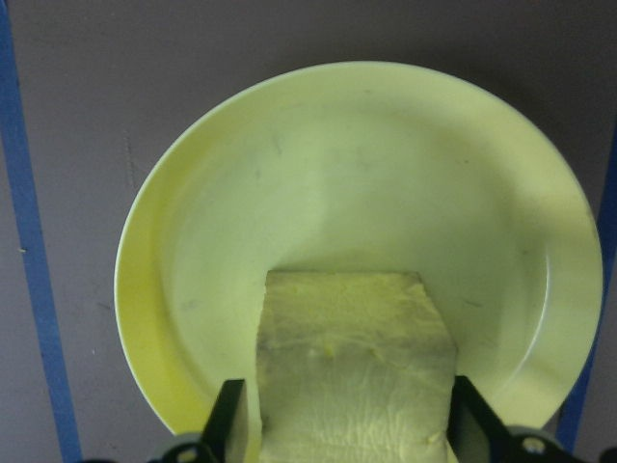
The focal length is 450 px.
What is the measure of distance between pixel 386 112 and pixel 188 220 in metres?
0.088

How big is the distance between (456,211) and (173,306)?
12.5 centimetres

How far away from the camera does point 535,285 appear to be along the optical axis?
0.186 meters

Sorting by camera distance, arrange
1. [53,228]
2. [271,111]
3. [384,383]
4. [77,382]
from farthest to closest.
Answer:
[77,382]
[53,228]
[271,111]
[384,383]

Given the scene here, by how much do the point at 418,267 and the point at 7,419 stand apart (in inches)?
8.19

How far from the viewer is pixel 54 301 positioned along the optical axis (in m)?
0.195

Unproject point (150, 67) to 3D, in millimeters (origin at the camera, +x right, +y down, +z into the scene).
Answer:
(-61, -62, 168)

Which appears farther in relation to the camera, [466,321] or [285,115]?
[466,321]

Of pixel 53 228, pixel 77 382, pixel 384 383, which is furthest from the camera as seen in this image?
pixel 77 382

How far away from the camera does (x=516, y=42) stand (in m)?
0.164

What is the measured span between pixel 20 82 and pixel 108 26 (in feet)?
0.135

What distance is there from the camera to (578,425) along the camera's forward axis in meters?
0.212

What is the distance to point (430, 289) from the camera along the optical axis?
7.43 inches

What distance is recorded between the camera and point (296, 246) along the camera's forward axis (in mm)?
184

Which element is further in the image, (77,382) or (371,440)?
(77,382)

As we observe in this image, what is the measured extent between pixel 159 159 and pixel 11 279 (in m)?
0.094

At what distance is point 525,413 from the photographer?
189mm

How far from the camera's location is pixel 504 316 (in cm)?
19.1

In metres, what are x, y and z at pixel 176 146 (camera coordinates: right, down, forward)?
(-0.049, -0.030, 0.160)

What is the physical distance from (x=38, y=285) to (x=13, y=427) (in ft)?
0.261

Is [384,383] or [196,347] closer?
[384,383]

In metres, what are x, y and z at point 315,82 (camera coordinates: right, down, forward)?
(0.001, -0.052, 0.156)

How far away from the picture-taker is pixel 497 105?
0.154m
